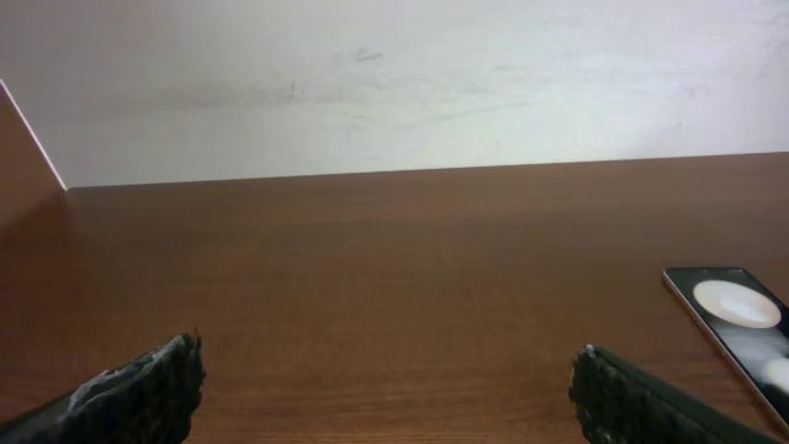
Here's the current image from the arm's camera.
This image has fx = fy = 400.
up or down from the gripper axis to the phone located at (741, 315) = Down.
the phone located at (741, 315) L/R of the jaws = Right.
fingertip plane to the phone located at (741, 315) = 7.3 inches.
